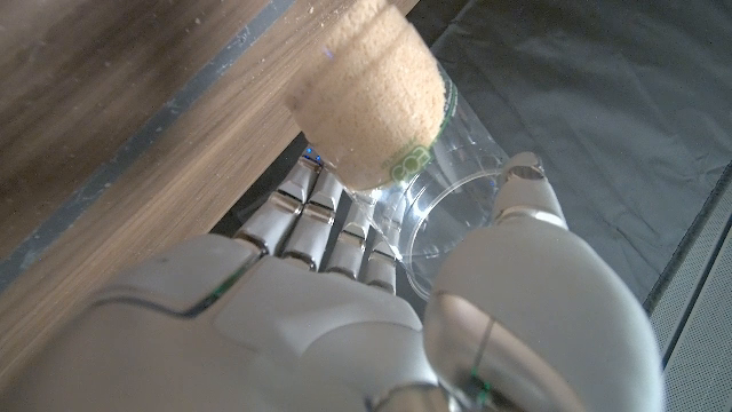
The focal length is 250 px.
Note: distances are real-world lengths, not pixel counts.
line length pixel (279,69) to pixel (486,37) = 49 cm.
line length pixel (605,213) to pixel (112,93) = 83 cm.
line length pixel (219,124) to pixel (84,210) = 11 cm.
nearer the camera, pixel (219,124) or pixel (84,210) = Pixel (84,210).
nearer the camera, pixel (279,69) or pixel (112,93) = Pixel (112,93).
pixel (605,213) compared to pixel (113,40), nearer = Pixel (113,40).
